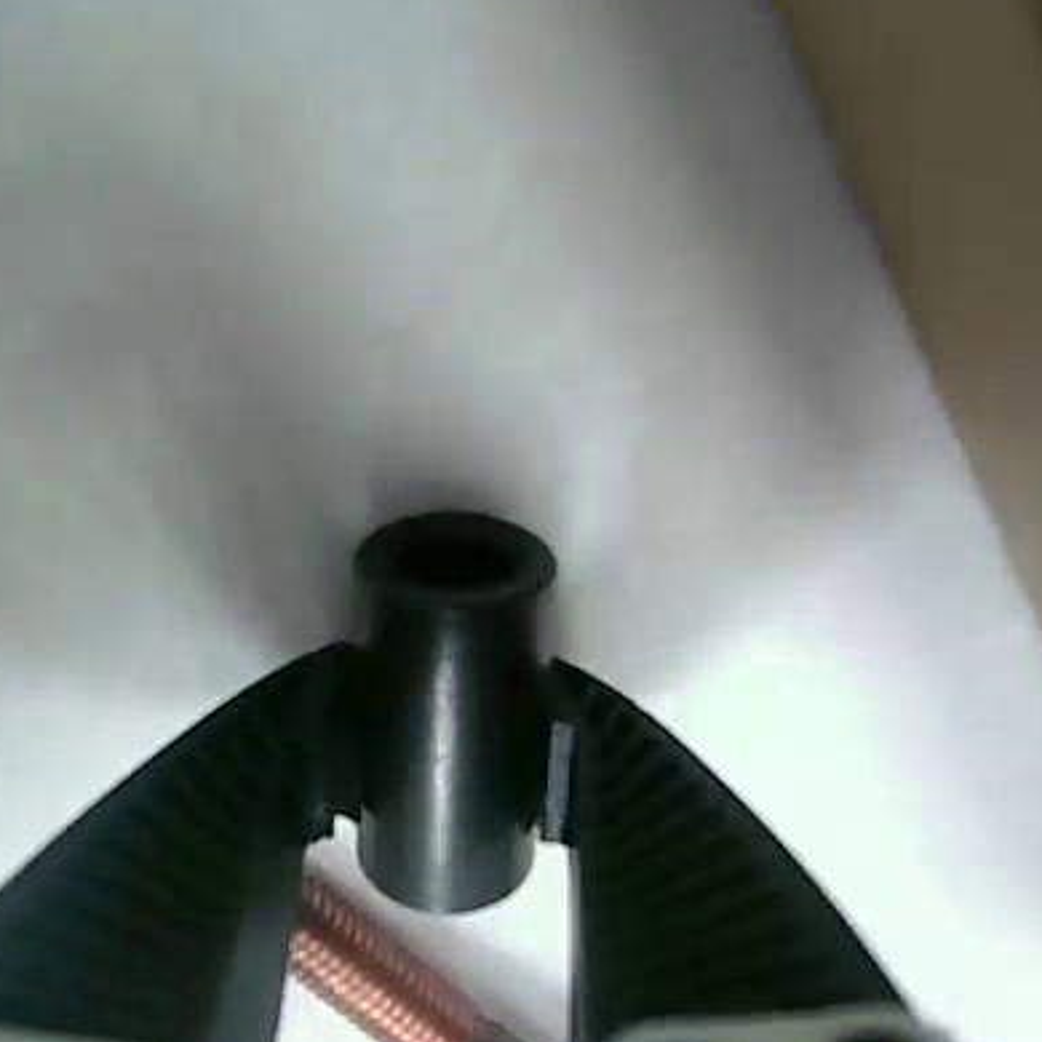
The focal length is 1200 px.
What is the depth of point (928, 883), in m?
0.121
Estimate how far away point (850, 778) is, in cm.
11.6
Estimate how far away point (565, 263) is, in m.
0.094
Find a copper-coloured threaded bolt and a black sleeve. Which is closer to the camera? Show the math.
Copper-coloured threaded bolt: pixel (399, 1003), depth ≈ 12.1 cm
Black sleeve: pixel (452, 658), depth ≈ 9.9 cm
Depths: 9.9 < 12.1
Closer: black sleeve
